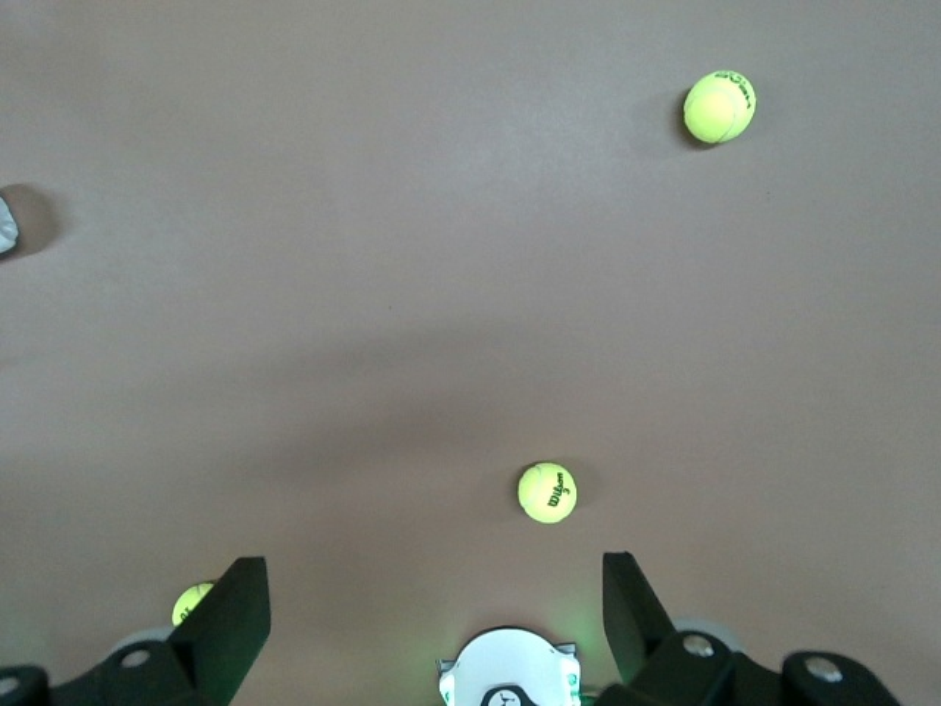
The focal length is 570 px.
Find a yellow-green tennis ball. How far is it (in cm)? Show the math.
Location: (721, 103)
Endpoints: (696, 83), (742, 129)
Span in the image = sqrt((742 - 696)^2 + (129 - 83)^2) = 65 px
Real span: about 6.5 cm
Depth = focal length * real span / span in the image = 570 * 6.5 / 65 = 57.0 cm
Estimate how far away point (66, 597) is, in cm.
74.4
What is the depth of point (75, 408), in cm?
68.3
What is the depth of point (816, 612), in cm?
73.1
